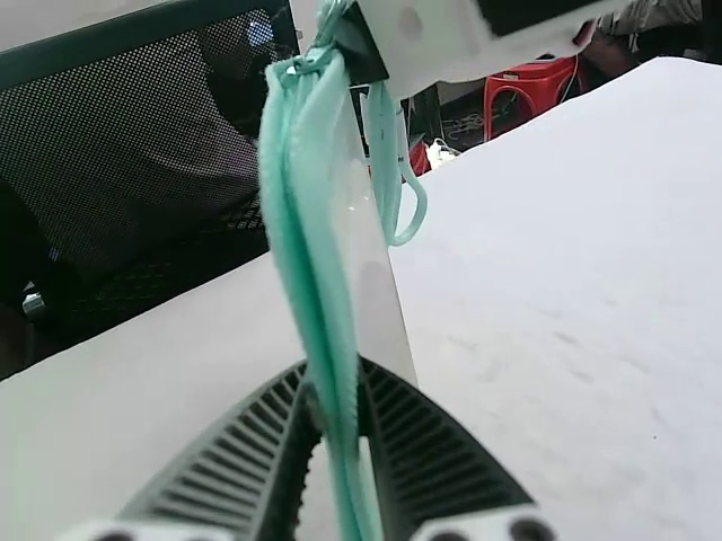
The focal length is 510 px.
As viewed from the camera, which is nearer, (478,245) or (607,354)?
(607,354)

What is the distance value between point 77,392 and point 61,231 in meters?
0.44

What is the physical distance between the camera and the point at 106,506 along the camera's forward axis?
0.30 meters

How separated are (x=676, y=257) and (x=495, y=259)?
0.12 meters

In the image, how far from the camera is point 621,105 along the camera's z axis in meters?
0.55

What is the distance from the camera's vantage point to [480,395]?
0.30m

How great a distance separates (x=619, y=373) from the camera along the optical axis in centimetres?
28.8

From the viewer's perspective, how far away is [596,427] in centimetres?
26.5

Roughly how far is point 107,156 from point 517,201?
0.55 meters

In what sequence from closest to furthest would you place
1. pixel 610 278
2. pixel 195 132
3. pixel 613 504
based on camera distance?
pixel 613 504
pixel 610 278
pixel 195 132

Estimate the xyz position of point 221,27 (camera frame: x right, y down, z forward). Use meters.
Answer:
(-0.182, -0.318, 0.666)

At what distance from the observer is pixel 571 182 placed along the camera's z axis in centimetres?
45.3

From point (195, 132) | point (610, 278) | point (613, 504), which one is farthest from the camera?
point (195, 132)

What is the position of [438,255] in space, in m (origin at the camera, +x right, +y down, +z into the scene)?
(0.063, -0.014, 0.416)

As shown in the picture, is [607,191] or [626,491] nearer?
[626,491]

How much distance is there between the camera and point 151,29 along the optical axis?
623 millimetres

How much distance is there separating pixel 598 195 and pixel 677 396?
0.21 metres

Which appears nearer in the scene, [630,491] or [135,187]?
[630,491]

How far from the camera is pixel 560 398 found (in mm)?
285

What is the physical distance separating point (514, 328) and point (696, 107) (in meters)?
0.35

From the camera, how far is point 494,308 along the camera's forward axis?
35.2 centimetres

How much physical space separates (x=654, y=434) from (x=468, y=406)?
9.3 cm

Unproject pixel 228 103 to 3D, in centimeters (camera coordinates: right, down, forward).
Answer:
(-19.0, -24.1, 72.9)
